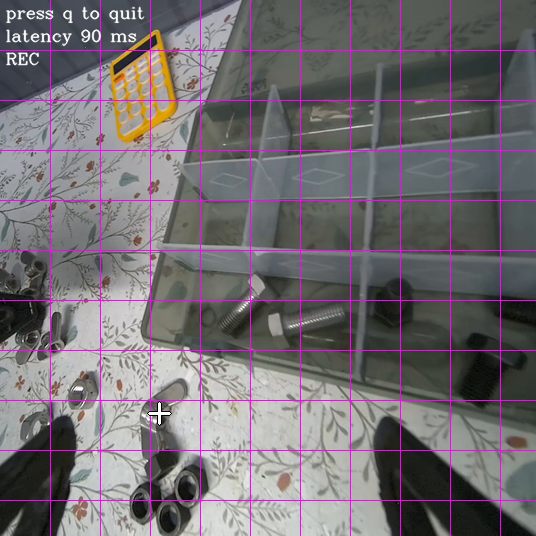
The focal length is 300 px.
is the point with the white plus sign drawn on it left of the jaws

Yes

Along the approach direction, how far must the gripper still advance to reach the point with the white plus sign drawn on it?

Roughly 0.096 meters

